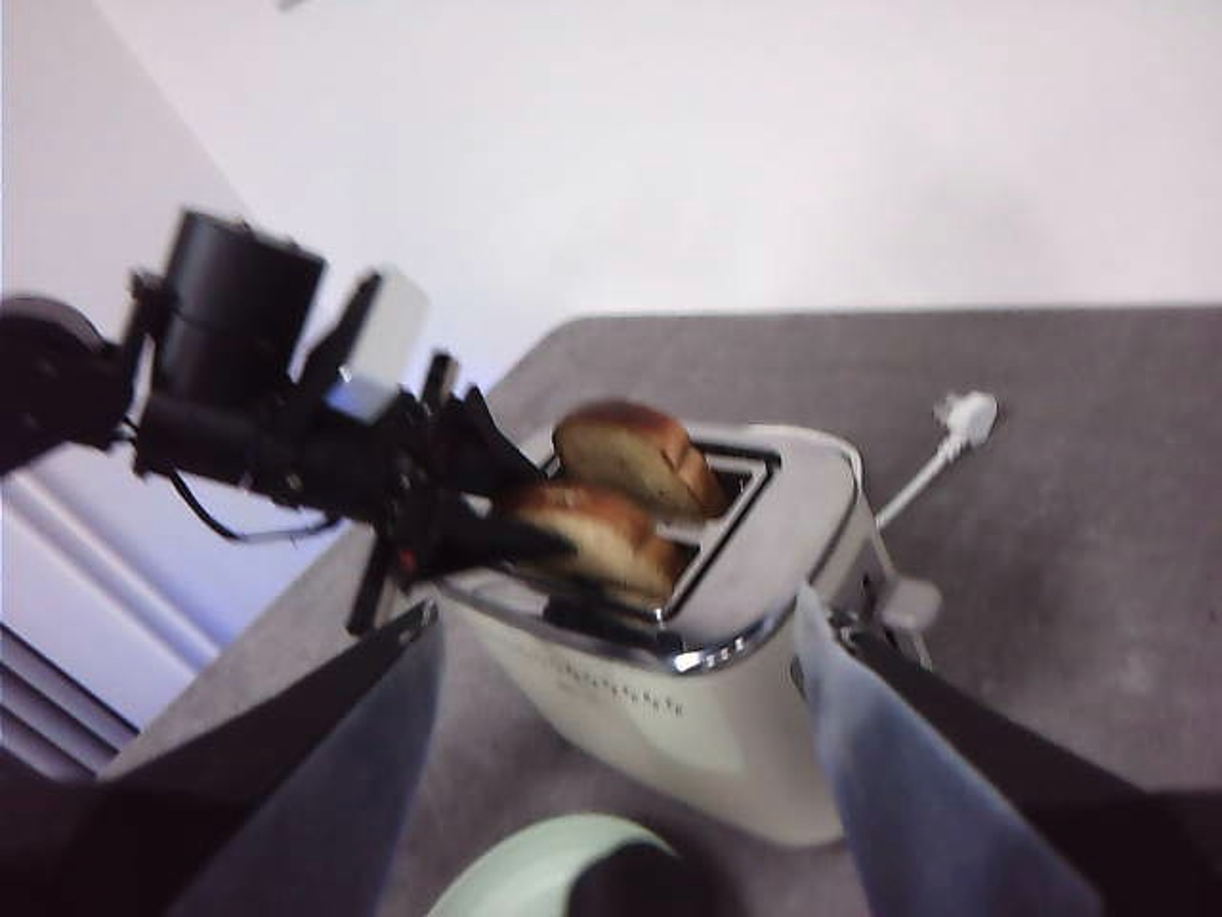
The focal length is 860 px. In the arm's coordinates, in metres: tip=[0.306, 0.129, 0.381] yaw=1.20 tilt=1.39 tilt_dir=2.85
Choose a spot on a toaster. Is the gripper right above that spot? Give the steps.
Toaster: at (669, 726)
Spot straight below the gripper: below the picture
Error right in the picture ≈ -0.069 m
Error up in the picture ≈ 0.197 m
Picture right, in the arm's axes = (cos(yaw), sin(yaw)) = (cos(1.20), sin(1.20)) = (0.362, 0.932)
Picture up, in the arm's axes = (-sin(yaw), cos(yaw)) = (-0.932, 0.362)
Move = error right * picture right + error up * picture up = -0.069 * (0.362, 0.932) + 0.197 * (-0.932, 0.362) = (-0.209, 0.007) m
Goal = tip + move = (0.306, 0.129) + (-0.209, 0.007) = (0.097, 0.136) m
Length of the move = sqrt((-0.209)^2 + 0.007^2) = 0.209 m
Lined up (within 0.02 m)? 0.209 >= 0.02, so no
